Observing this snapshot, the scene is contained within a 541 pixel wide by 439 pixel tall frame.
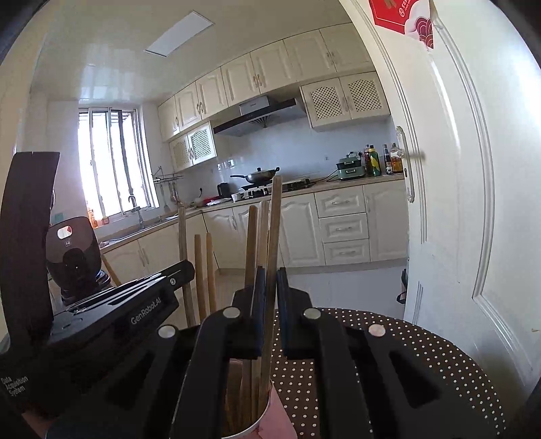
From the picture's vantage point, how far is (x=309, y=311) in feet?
0.252

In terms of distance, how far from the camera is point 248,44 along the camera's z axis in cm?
146.1

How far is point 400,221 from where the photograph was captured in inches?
55.29

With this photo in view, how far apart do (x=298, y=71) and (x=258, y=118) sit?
0.590 metres

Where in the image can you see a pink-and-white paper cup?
(266, 410)

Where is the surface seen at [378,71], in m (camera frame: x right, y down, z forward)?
(0.367, -0.512, 0.504)

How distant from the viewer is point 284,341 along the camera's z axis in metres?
0.066

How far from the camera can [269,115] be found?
5.667 ft

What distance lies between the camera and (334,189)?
1.550m

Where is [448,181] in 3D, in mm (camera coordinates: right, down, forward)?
(391, -87, 328)

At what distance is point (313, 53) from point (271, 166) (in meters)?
1.290

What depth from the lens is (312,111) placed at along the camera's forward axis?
1673 mm

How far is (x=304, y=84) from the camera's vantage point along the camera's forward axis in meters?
1.598

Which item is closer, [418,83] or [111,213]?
[418,83]

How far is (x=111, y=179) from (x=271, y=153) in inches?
70.36

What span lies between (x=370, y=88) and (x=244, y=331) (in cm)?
200.9

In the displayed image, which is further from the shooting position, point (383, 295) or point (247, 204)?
point (247, 204)

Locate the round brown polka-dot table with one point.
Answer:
(422, 354)

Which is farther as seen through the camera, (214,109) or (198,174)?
(198,174)
